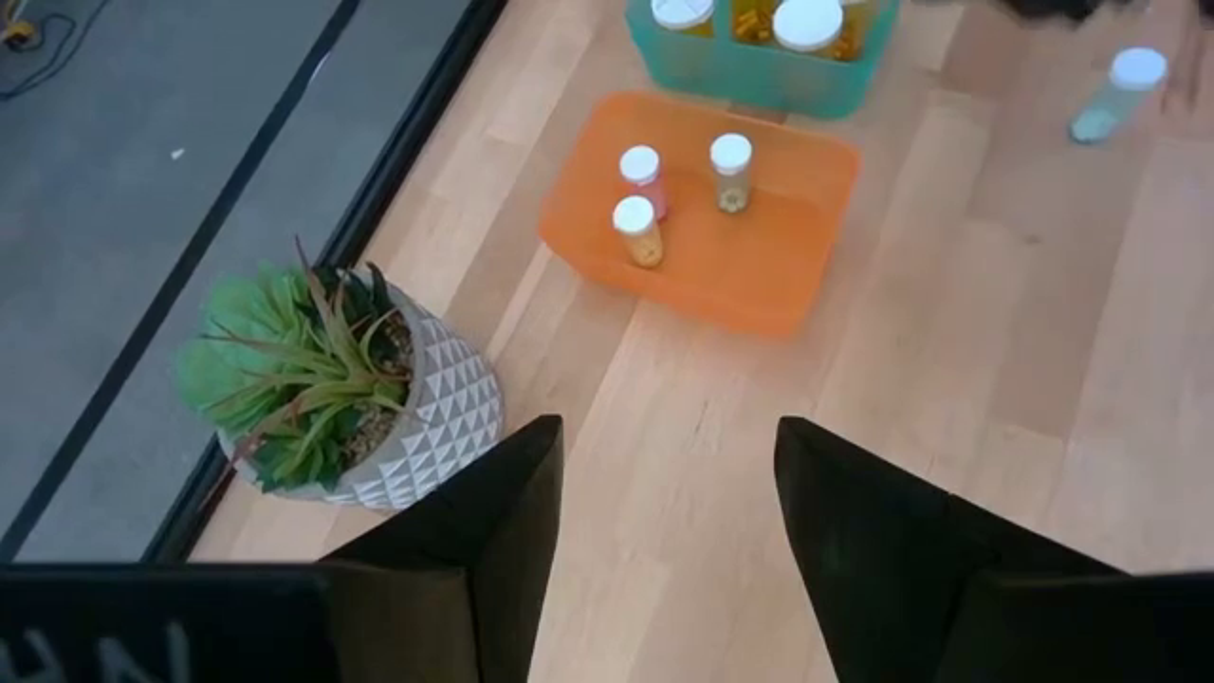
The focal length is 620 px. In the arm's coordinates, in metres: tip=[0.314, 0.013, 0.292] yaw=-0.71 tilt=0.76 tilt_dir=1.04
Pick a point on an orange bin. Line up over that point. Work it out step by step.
Orange bin: pixel (735, 276)
Spot straight below the gripper: (710, 561)
Offset right in the image ≈ 0.029 m
Offset up in the image ≈ 0.195 m
Image right, in the arm's axes = (cos(yaw), sin(yaw)) = (cos(-0.71), sin(-0.71)) = (0.758, -0.652)
Image up, in the arm's axes = (-sin(yaw), cos(yaw)) = (0.652, 0.758)
Move = offset right × image right + offset up × image up = 0.029 × (0.758, -0.652) + 0.195 × (0.652, 0.758) = (0.149, 0.129) m
Target = tip + move = (0.314, 0.013) + (0.149, 0.129) = (0.463, 0.142) m
Distance to move = √(0.149² + 0.129²) = 0.197 m
Lined up already (within 0.02 m)? 0.197 ≥ 0.02, so no
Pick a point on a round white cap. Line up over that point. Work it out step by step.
Round white cap: pixel (1140, 65)
Spot straight below the gripper: (710, 561)
Offset right in the image ≈ 0.275 m
Offset up in the image ≈ 0.274 m
Image right, in the arm's axes = (cos(yaw), sin(yaw)) = (cos(-0.71), sin(-0.71)) = (0.758, -0.652)
Image up, in the arm's axes = (-sin(yaw), cos(yaw)) = (0.652, 0.758)
Move = offset right × image right + offset up × image up = 0.275 × (0.758, -0.652) + 0.274 × (0.652, 0.758) = (0.387, 0.028) m
Target = tip + move = (0.314, 0.013) + (0.387, 0.028) = (0.701, 0.041) m
Distance to move = √(0.387² + 0.028²) = 0.388 m
Lined up already (within 0.02 m)? 0.388 ≥ 0.02, so no
